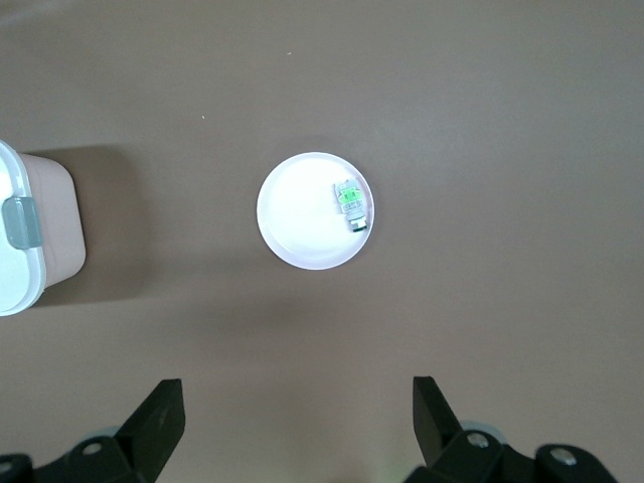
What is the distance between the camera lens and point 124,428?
4.50 inches

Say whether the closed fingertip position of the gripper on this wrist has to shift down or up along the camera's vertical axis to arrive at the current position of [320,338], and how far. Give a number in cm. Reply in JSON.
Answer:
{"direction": "down", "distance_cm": 10.0}

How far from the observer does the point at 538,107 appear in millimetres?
590

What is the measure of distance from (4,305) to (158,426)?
52.2cm

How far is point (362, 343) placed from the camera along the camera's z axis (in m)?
0.652

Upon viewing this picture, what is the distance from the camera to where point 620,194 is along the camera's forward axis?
0.605m

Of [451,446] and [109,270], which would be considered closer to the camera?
[451,446]

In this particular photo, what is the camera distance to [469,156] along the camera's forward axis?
603 millimetres

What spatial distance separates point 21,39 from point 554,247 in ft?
2.941

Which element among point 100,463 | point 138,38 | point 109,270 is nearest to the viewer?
point 100,463

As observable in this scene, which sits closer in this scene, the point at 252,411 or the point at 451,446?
the point at 451,446

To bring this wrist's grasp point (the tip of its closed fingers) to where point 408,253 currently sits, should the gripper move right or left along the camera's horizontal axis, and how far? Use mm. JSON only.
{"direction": "right", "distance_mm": 145}

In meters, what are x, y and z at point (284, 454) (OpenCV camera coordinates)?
(-0.071, 0.374, 0.686)

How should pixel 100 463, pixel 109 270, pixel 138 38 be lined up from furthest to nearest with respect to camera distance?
pixel 109 270, pixel 138 38, pixel 100 463

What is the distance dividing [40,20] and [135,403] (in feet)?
2.090

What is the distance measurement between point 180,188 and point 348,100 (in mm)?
300

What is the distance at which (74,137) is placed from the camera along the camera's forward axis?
61.7 cm

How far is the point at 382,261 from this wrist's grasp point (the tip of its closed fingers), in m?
0.480

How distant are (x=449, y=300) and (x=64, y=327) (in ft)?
2.147

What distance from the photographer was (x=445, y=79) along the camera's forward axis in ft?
1.932

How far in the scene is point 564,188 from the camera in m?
0.606

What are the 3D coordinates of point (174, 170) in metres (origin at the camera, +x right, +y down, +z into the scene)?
(-0.239, -0.116, 0.620)

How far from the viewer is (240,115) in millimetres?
605

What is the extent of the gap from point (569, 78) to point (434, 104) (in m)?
0.205

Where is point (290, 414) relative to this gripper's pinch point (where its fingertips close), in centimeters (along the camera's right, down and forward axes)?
(-4.9, 23.7, 51.1)

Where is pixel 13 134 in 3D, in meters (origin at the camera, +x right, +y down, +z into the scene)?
(-0.499, -0.175, 0.619)
